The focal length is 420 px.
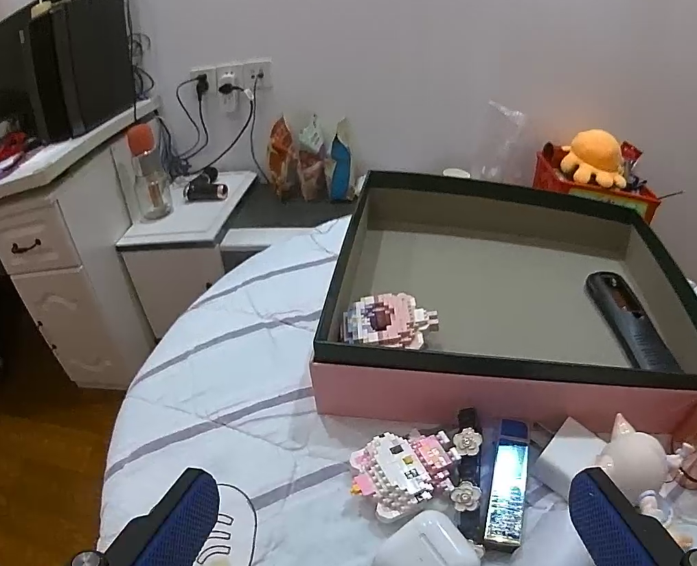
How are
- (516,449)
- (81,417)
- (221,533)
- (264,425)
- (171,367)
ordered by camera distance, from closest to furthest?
1. (221,533)
2. (516,449)
3. (264,425)
4. (171,367)
5. (81,417)

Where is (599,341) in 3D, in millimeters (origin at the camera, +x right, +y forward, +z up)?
(199, 292, -41)

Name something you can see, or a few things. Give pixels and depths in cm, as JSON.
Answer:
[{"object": "box", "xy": [511, 372], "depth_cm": 21.1}, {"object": "white earbud case", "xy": [428, 560], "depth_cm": 15.8}, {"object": "black remote", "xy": [631, 320], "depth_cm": 28.7}, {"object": "worktop", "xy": [236, 392], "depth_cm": 26.4}]

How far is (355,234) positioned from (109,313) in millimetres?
923

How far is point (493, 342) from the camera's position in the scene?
29.4cm

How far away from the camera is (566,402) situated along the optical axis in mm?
217

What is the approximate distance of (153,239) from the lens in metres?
1.009

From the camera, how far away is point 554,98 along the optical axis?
1.036 m

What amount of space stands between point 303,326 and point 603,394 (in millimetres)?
214

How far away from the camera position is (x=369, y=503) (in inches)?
7.99

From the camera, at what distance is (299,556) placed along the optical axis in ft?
0.588

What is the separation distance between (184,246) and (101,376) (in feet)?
1.713

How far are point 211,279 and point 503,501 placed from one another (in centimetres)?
99.7

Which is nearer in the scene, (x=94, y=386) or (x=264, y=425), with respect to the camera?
(x=264, y=425)

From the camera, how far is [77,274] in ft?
2.904

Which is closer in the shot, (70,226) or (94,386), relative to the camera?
(70,226)

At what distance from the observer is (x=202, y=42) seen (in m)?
1.052

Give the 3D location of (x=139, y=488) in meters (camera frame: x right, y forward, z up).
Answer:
(-0.128, 0.207, -0.115)
